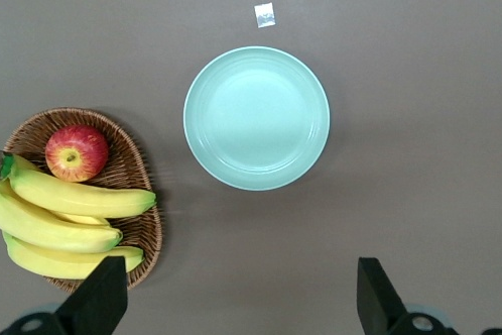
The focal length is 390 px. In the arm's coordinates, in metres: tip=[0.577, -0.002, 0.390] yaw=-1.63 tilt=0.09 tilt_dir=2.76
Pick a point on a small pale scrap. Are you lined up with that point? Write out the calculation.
Small pale scrap: pixel (265, 15)
Where the gripper would land: (268, 114)
Offset right in the picture ≈ -0.001 m
Offset up in the picture ≈ 0.136 m
Picture right, in the arm's axes = (cos(yaw), sin(yaw)) = (cos(-1.63), sin(-1.63)) = (-0.059, -0.998)
Picture up, in the arm's axes = (-sin(yaw), cos(yaw)) = (0.998, -0.059)
Move = offset right × picture right + offset up × picture up = -0.001 × (-0.059, -0.998) + 0.136 × (0.998, -0.059) = (0.136, -0.007) m
New position = tip + move = (0.577, -0.002) + (0.136, -0.007) = (0.713, -0.009) m
Length of the move = √(0.136² + (-0.007)²) = 0.136 m
Lined up (within 0.02 m)? 0.136 ≥ 0.02, so no
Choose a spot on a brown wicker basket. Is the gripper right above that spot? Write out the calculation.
Brown wicker basket: pixel (135, 163)
Where the gripper would land: (268, 114)
Offset right in the picture ≈ -0.187 m
Offset up in the picture ≈ -0.062 m
Picture right, in the arm's axes = (cos(yaw), sin(yaw)) = (cos(-1.63), sin(-1.63)) = (-0.059, -0.998)
Picture up, in the arm's axes = (-sin(yaw), cos(yaw)) = (0.998, -0.059)
Move = offset right × picture right + offset up × picture up = -0.187 × (-0.059, -0.998) + (-0.062) × (0.998, -0.059) = (-0.051, 0.190) m
New position = tip + move = (0.577, -0.002) + (-0.051, 0.190) = (0.526, 0.188) m
Length of the move = √((-0.051)² + 0.190²) = 0.197 m
Lined up (within 0.02 m)? 0.197 ≥ 0.02, so no
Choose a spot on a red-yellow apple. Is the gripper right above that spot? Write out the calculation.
Red-yellow apple: pixel (78, 152)
Where the gripper would land: (268, 114)
Offset right in the picture ≈ -0.242 m
Offset up in the picture ≈ -0.033 m
Picture right, in the arm's axes = (cos(yaw), sin(yaw)) = (cos(-1.63), sin(-1.63)) = (-0.059, -0.998)
Picture up, in the arm's axes = (-sin(yaw), cos(yaw)) = (0.998, -0.059)
Move = offset right × picture right + offset up × picture up = -0.242 × (-0.059, -0.998) + (-0.033) × (0.998, -0.059) = (-0.019, 0.243) m
New position = tip + move = (0.577, -0.002) + (-0.019, 0.243) = (0.558, 0.241) m
Length of the move = √((-0.019)² + 0.243²) = 0.244 m
Lined up (within 0.02 m)? 0.244 ≥ 0.02, so no
